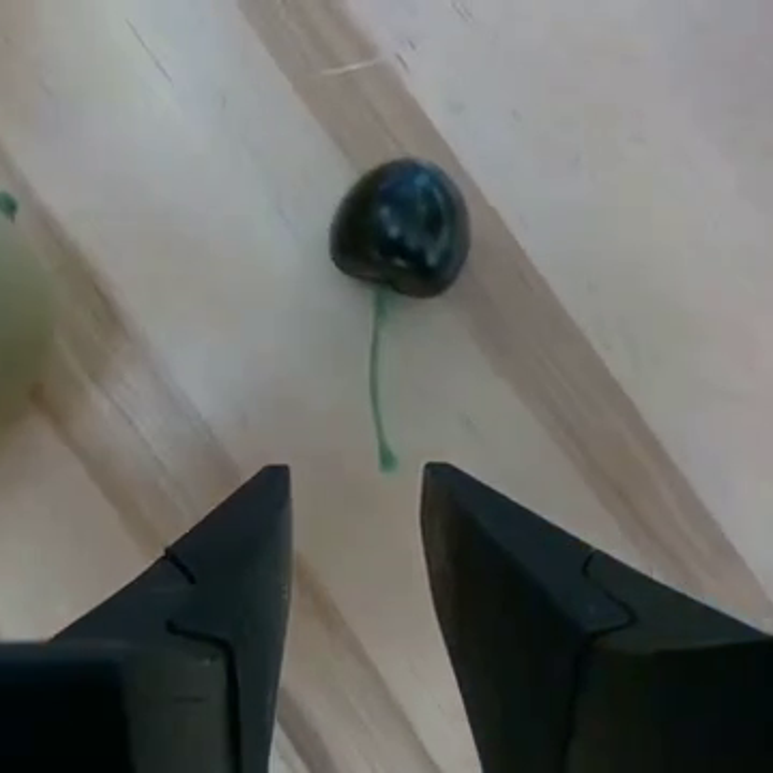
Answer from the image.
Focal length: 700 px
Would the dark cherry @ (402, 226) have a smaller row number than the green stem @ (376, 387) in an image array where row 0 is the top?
yes

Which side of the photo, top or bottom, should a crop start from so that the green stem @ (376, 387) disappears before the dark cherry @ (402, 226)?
bottom

